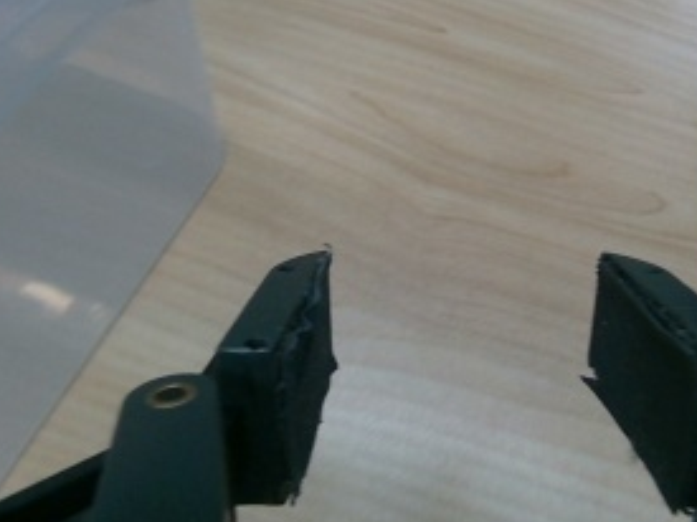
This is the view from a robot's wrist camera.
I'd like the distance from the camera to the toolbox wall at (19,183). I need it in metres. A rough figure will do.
0.14m from the camera.

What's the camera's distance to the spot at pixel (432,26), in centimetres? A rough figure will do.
Approximately 26cm.

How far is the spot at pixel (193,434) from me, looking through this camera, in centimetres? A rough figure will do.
Close to 6cm.

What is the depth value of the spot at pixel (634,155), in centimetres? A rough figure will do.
It's roughly 23cm from the lens.

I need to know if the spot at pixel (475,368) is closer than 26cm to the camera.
yes

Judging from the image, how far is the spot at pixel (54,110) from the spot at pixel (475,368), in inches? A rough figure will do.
About 6in.

